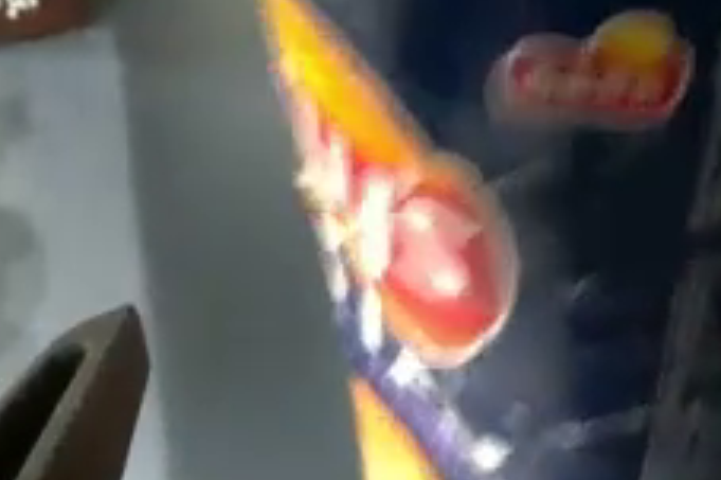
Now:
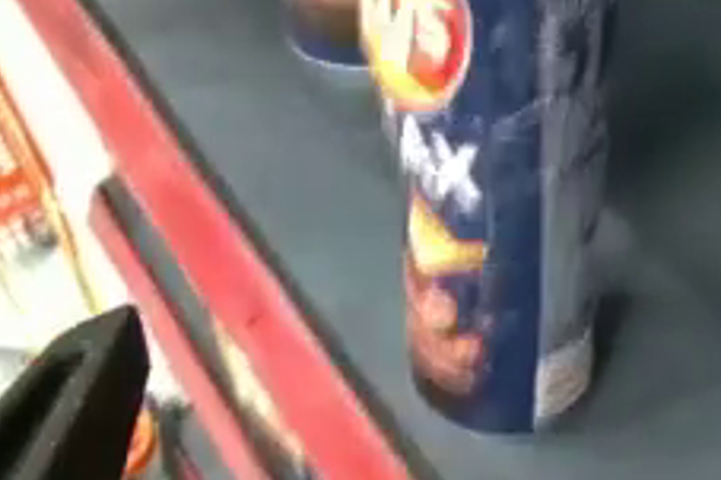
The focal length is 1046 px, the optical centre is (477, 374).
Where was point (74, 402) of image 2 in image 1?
on the gripper
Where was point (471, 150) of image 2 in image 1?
moved
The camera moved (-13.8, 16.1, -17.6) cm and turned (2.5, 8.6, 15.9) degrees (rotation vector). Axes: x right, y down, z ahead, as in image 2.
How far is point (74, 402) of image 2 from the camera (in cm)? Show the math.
In image 1: it moves with the camera, so can't triangulate
Depth by eye ≈ 10.2 cm
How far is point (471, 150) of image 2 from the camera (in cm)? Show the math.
In image 1: it moved, so can't triangulate
Depth by eye ≈ 24.4 cm
